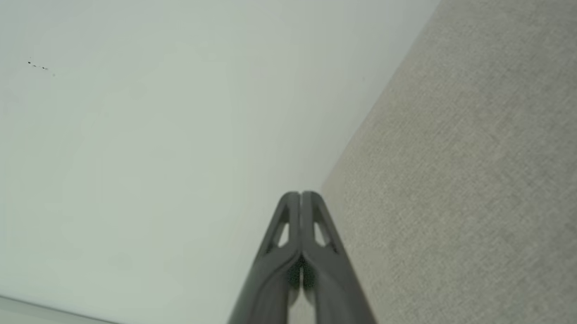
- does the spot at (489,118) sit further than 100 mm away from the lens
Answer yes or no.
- Yes.
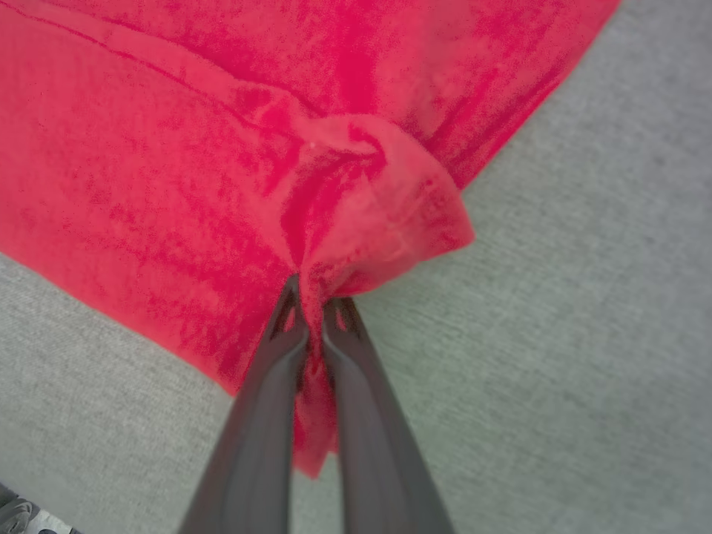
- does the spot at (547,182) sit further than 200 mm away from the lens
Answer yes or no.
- No.
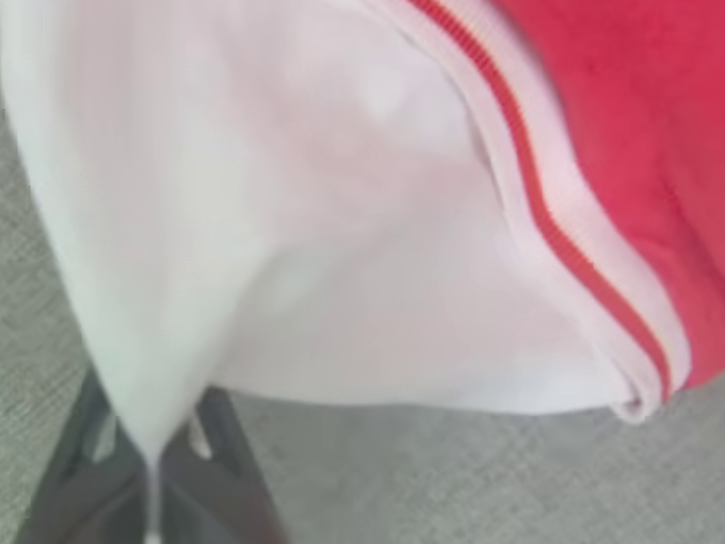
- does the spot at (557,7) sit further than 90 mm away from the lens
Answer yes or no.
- Yes.
